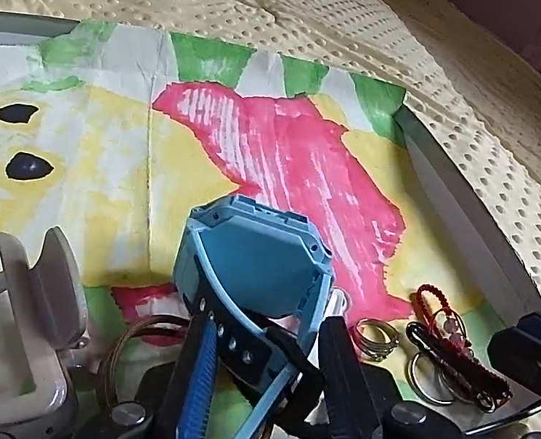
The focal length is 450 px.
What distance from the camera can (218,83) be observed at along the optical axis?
28.3cm

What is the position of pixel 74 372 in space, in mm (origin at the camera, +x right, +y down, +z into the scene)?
(-64, 50, 131)

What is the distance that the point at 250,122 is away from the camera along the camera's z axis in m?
0.28

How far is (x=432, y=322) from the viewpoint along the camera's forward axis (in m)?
0.20

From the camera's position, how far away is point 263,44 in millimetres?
404

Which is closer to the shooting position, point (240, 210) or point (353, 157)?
point (240, 210)

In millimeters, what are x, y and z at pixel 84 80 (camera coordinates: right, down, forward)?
(-114, -85, 248)

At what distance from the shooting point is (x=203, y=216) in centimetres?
15.6

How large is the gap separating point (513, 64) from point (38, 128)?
43.56 inches

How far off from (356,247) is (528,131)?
65.3 cm

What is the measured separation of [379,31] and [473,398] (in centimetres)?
51.8

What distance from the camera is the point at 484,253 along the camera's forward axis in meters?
0.24

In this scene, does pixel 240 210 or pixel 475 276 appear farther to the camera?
pixel 475 276

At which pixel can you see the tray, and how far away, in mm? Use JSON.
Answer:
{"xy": [457, 212], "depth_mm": 269}

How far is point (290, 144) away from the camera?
0.28 m

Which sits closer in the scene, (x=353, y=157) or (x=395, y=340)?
(x=395, y=340)

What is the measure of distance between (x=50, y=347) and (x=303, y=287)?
86 mm

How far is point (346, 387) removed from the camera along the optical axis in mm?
89
